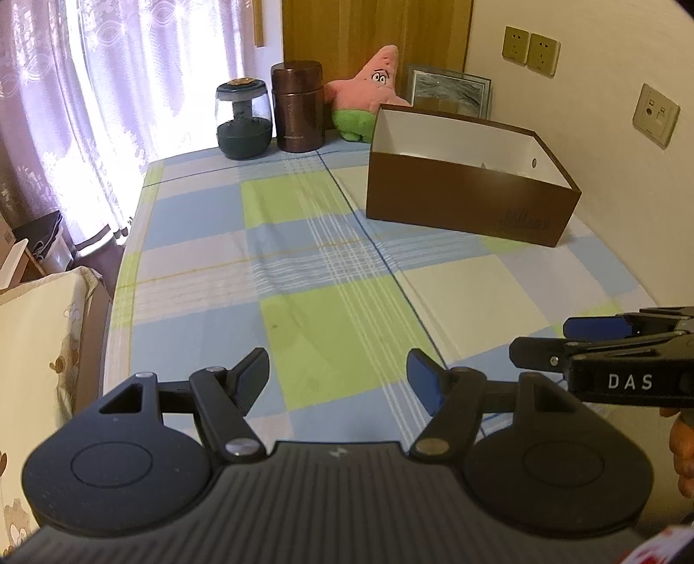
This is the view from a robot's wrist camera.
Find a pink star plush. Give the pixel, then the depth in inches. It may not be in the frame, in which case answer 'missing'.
(372, 90), 24.0 in
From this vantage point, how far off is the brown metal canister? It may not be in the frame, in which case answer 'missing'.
23.4 in
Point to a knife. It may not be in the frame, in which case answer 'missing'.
missing
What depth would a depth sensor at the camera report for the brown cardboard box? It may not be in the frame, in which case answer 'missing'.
17.7 in
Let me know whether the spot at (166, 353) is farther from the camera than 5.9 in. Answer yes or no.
Yes
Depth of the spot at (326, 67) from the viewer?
25.0 in
